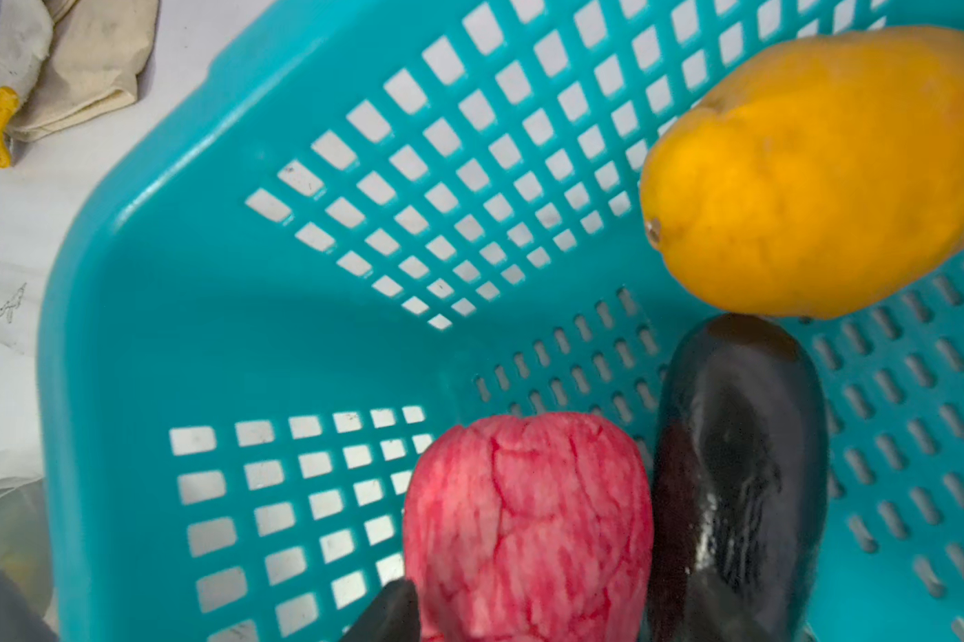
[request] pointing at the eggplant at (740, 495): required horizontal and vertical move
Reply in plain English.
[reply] The in-plane displacement between the gripper axis and the eggplant amounts to 4.5 cm right and 1.0 cm up.
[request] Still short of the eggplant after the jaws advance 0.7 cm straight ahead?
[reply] Yes
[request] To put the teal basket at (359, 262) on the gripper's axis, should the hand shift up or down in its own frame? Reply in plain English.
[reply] To aim directly at the teal basket at (359, 262), the end effector must shift, in its own frame, up.
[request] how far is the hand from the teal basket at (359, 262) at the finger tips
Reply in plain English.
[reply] From the end effector fingertips to the teal basket it is 10.0 cm.
